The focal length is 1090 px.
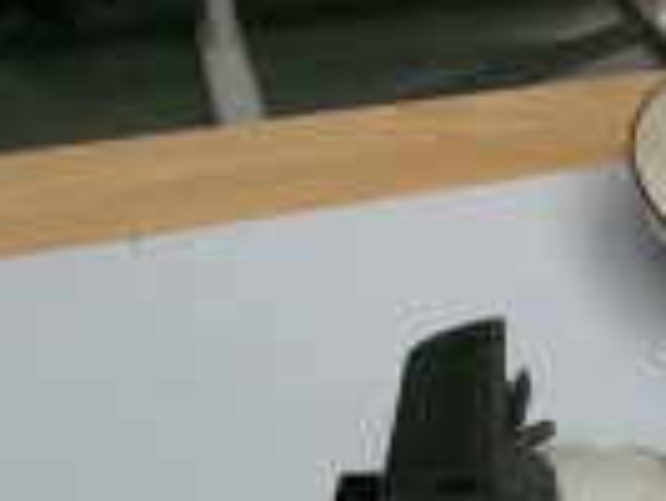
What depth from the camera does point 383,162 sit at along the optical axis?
17.75 inches

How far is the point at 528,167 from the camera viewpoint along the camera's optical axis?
0.446m

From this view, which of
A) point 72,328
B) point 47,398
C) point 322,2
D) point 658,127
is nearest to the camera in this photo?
point 47,398

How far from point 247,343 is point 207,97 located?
1448 millimetres

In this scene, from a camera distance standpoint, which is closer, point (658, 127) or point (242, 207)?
point (658, 127)

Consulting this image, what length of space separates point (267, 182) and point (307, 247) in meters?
0.074

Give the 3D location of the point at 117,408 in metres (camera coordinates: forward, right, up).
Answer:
(0.316, -0.060, -0.045)

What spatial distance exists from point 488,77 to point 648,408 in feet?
4.921

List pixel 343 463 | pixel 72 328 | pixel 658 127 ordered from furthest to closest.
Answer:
pixel 658 127 > pixel 72 328 > pixel 343 463

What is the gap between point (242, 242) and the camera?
376mm

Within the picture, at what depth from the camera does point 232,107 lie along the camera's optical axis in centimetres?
164.7

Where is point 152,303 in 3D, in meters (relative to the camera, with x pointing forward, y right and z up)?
(0.352, -0.055, -0.017)

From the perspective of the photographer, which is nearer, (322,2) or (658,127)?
(658,127)

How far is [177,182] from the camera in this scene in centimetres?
44.2

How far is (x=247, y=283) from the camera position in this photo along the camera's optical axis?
35.8cm

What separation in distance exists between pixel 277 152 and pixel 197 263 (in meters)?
0.102

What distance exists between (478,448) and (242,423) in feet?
0.764

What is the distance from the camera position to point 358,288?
0.355m

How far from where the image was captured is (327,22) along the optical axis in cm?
192.7

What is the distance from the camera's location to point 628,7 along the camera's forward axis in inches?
77.07

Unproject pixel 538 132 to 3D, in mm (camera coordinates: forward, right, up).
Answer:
(467, 89, 50)

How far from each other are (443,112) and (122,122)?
1.280 meters
